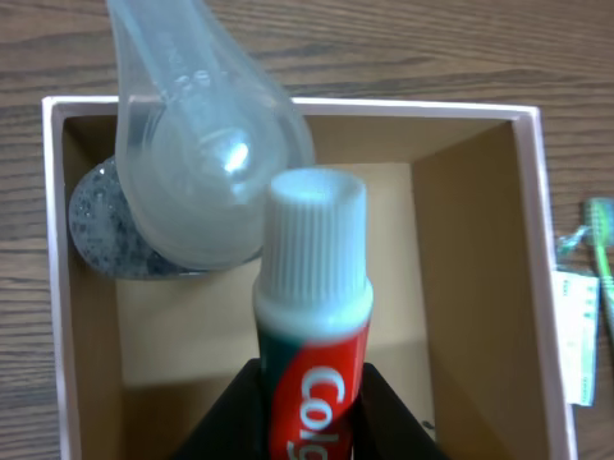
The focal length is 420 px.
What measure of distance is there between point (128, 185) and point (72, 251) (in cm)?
4.2

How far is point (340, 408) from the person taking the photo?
7.4 centimetres

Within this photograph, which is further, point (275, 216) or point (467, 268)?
point (467, 268)

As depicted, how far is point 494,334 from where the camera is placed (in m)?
0.20

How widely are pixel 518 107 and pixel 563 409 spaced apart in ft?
0.42

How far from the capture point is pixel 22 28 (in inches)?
8.49

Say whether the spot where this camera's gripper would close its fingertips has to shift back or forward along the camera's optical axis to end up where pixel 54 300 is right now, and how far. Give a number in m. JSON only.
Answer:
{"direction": "forward", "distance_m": 0.026}

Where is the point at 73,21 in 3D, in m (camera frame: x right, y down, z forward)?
(-0.125, -0.112, 0.223)

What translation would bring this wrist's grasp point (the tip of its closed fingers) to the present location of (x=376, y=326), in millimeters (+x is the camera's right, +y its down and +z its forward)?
(43, 26, 162)

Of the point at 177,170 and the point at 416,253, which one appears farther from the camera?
the point at 416,253

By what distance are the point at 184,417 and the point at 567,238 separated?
29.1cm

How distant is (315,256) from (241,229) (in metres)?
0.05

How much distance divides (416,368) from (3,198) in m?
0.25

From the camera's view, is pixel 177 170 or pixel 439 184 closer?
pixel 177 170

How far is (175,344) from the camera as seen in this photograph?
0.733 ft

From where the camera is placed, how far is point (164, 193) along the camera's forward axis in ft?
0.34

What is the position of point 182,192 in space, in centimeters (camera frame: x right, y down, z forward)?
(-3.0, -0.9, 10.2)

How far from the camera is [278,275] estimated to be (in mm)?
67

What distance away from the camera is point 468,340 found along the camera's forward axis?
0.23 m

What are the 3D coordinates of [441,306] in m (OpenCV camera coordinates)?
(0.081, 0.046, 0.247)

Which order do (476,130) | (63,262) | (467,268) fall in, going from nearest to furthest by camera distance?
(63,262) → (476,130) → (467,268)

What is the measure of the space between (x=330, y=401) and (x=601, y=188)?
13.54 inches

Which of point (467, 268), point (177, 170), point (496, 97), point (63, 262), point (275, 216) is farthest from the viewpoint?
point (496, 97)

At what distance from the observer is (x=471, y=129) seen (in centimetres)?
19.3

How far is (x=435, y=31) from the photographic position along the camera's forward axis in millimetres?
289

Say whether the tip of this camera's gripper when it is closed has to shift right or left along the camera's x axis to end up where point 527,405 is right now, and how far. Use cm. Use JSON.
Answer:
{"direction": "right", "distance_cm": 10.0}

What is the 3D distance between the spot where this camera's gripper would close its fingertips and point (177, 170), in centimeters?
5.8
